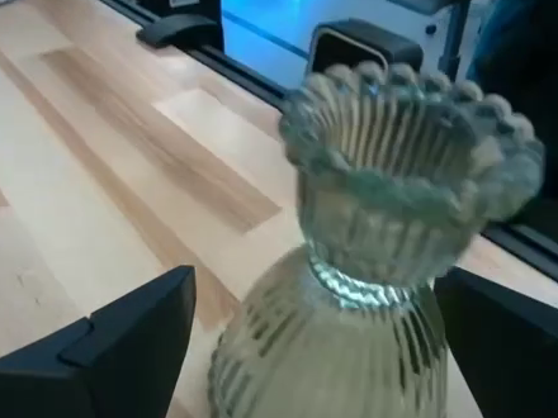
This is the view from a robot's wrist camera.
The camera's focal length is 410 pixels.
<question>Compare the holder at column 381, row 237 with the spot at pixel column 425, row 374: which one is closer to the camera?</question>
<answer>The holder at column 381, row 237.</answer>
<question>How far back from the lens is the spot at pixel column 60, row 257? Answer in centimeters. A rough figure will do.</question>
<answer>16 cm.</answer>
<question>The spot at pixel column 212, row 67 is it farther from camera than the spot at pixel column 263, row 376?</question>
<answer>Yes.</answer>
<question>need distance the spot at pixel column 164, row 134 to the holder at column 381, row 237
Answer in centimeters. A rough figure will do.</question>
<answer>18 cm.</answer>
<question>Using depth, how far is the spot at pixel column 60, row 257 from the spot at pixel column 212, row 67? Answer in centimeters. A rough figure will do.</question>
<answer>18 cm.</answer>
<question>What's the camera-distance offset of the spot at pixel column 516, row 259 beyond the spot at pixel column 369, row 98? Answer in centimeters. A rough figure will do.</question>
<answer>10 cm.</answer>
